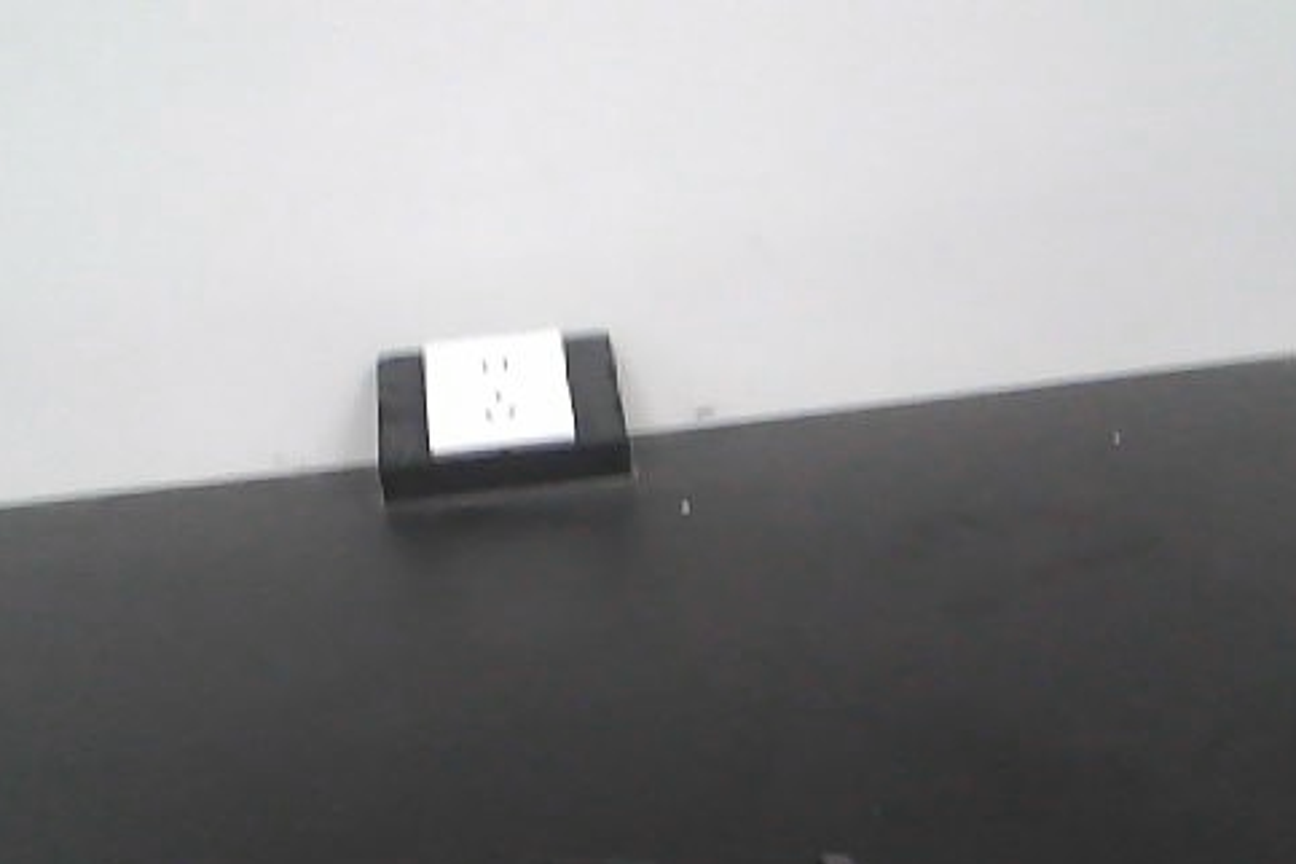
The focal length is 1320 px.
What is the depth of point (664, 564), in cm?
60.7
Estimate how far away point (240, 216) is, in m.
0.79
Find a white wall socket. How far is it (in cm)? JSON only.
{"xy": [495, 387], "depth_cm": 77.0}
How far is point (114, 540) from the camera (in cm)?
67.6
